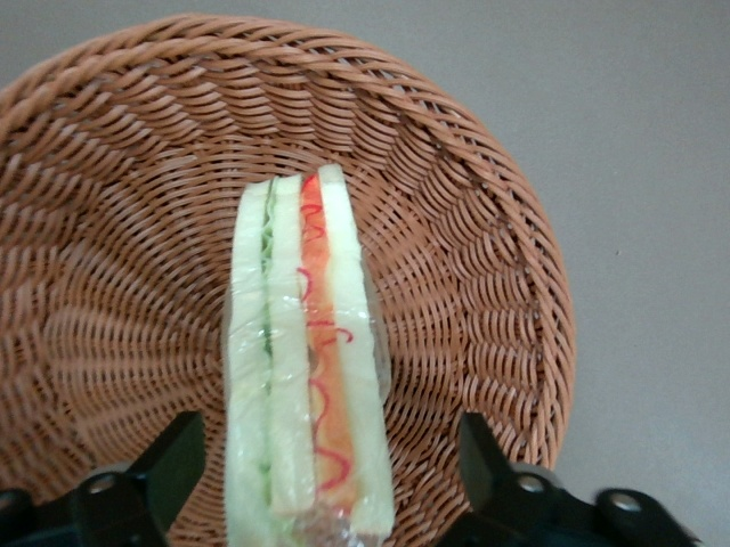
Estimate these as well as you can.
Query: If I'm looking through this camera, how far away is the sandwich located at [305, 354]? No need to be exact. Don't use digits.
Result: Fourteen centimetres
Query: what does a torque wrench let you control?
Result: How tightly a fastener is turned
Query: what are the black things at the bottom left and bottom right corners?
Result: They look like the two jaws of the gripper.
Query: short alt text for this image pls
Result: Wrapped sandwich in a wicker basket
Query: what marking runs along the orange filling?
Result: Red squiggly lines
